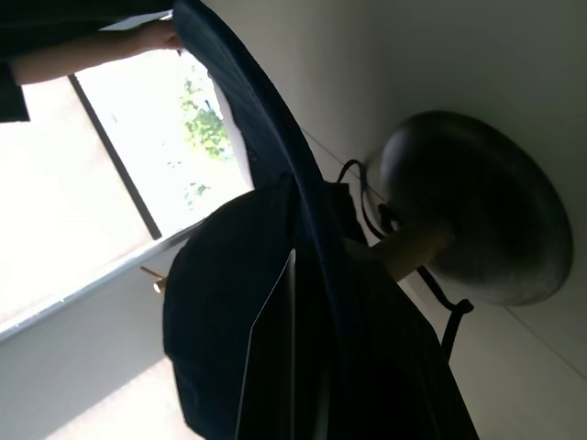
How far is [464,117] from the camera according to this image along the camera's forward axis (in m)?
0.214

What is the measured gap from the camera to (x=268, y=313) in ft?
0.214

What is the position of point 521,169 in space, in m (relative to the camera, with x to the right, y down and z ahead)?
(0.119, -0.027, 0.187)

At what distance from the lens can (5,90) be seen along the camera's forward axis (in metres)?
0.622

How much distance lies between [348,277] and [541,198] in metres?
0.166

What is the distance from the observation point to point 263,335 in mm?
62

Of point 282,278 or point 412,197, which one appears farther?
point 412,197

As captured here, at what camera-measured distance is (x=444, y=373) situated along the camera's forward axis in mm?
62

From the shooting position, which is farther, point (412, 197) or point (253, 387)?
point (412, 197)

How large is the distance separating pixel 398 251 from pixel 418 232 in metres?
0.022

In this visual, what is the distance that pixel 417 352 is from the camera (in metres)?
0.063

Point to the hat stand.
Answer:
(478, 221)

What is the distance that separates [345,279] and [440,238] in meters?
0.202

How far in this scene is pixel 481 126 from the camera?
20.4cm

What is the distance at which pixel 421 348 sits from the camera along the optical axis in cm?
6.3

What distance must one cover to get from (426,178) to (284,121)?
20.6cm

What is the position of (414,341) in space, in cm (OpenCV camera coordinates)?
(2.1, 2.1, 6.4)
